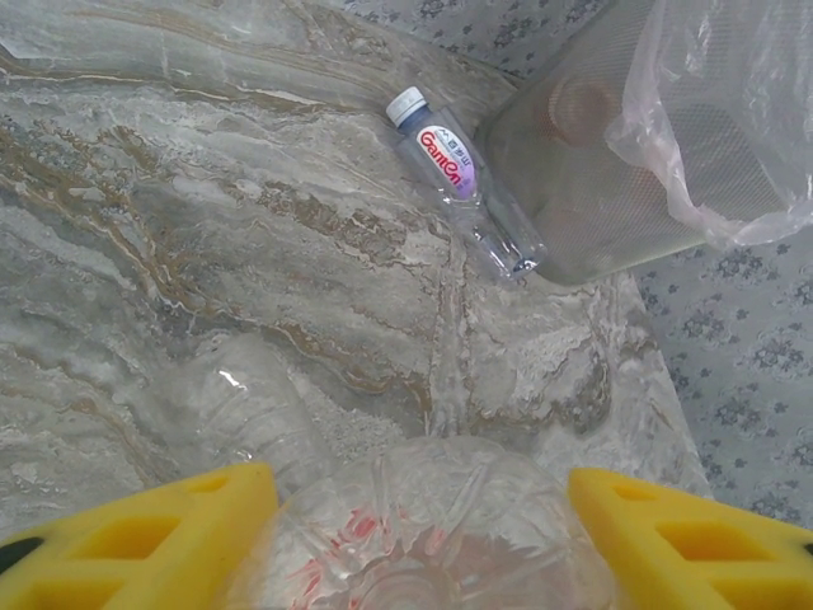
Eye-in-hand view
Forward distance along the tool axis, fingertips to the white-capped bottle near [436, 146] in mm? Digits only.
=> 343
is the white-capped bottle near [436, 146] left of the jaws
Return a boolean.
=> False
